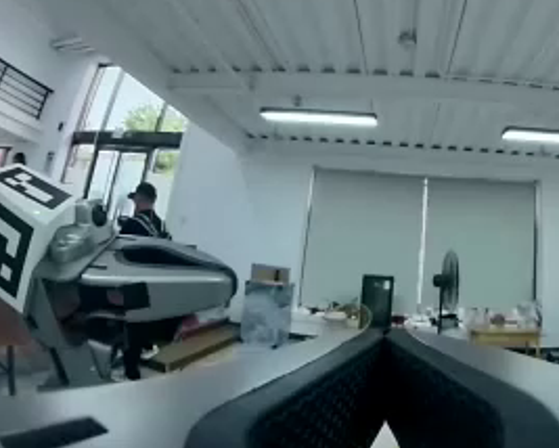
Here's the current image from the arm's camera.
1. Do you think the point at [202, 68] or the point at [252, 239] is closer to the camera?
the point at [202, 68]
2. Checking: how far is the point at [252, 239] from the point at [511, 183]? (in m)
3.94 meters
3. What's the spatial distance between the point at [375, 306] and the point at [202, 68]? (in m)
3.25 meters
